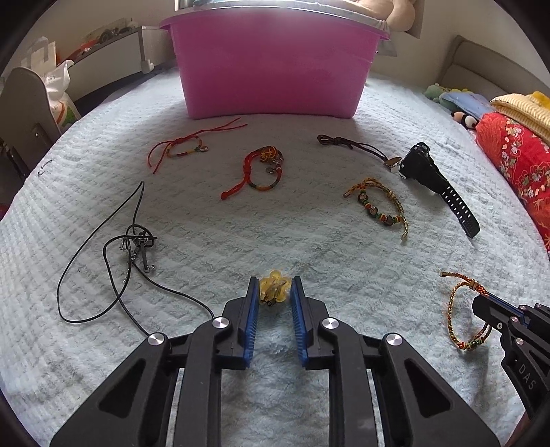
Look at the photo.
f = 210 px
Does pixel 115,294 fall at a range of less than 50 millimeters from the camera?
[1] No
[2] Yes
1
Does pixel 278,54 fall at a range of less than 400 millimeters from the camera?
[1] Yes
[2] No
1
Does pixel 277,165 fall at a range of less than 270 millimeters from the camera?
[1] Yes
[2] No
1
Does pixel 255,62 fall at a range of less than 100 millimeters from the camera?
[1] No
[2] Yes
1
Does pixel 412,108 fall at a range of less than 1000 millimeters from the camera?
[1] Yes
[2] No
1
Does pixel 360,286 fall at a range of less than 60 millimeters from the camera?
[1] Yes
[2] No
2
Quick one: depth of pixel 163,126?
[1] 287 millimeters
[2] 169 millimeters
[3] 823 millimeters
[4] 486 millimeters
1
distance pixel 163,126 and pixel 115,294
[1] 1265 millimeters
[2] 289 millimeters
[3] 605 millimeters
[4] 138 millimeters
2
